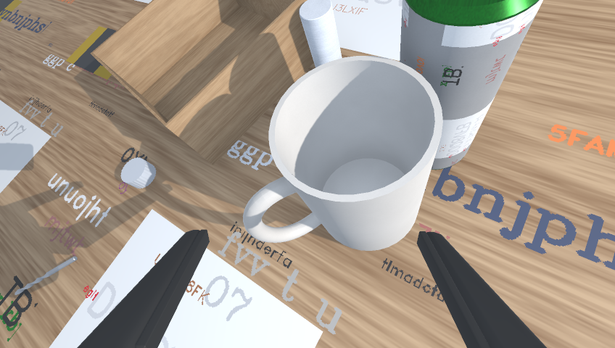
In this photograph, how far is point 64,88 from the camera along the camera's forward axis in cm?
39.5

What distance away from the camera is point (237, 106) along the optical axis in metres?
0.255

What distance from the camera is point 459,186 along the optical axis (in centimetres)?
20.9

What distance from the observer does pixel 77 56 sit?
1.383 feet

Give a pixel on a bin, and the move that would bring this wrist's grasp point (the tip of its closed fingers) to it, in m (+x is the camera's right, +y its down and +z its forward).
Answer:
(196,51), offset (-0.136, -0.168, 0.258)

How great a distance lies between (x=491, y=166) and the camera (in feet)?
0.687

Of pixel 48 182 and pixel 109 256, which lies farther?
pixel 48 182

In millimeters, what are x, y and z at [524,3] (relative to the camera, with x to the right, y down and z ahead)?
(77, -60, 101)

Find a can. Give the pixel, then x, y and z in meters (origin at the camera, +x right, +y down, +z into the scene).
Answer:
[463, 59], at (0.065, -0.048, 0.120)

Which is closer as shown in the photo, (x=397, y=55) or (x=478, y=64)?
(x=478, y=64)

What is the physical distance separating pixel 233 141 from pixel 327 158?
10.9 centimetres

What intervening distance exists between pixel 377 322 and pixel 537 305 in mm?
94

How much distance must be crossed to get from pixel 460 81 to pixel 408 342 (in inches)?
6.07

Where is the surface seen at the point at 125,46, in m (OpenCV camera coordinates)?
(-0.192, -0.135, 0.302)

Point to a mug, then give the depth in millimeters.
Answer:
[352,152], 223 millimeters

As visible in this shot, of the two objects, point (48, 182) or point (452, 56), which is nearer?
point (452, 56)

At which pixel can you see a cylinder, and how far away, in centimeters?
(320, 30), 23.7 centimeters

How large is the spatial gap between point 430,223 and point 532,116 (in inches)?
4.53

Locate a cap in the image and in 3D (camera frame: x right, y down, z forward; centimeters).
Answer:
(138,172), at (-16.2, -0.1, 27.4)

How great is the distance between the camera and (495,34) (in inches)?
4.27

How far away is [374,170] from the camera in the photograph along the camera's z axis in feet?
0.744

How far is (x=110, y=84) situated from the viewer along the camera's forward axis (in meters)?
0.371
